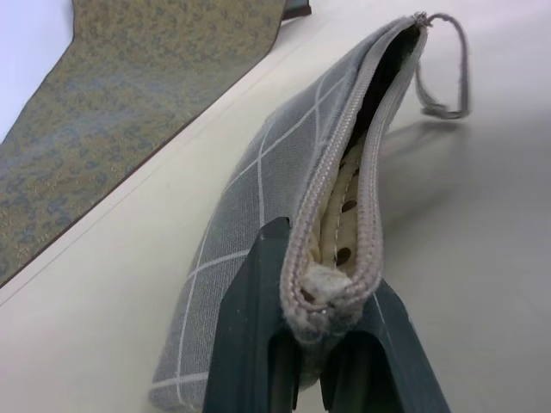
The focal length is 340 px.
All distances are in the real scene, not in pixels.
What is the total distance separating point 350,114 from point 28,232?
29.8cm

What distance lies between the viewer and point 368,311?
62 millimetres

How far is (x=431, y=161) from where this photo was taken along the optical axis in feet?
0.61

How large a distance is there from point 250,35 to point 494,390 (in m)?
0.44

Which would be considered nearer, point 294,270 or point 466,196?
point 294,270

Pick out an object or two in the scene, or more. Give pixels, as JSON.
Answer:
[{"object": "loop strap", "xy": [448, 87]}]

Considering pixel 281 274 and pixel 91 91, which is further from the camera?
pixel 91 91

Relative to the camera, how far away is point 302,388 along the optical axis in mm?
71

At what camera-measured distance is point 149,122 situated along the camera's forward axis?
351 millimetres

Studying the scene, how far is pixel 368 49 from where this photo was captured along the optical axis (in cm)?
10.5

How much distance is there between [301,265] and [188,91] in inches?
14.42

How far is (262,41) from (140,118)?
18.7cm

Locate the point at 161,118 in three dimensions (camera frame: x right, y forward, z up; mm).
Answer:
(-118, 354, 94)

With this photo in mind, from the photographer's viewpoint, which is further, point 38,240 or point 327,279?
point 38,240

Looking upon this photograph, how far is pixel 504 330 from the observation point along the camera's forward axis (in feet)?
0.36

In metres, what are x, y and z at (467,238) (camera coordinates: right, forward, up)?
(0.082, 0.141, -0.013)

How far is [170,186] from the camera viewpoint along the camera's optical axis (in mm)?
277

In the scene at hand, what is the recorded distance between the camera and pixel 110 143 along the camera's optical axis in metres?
0.34
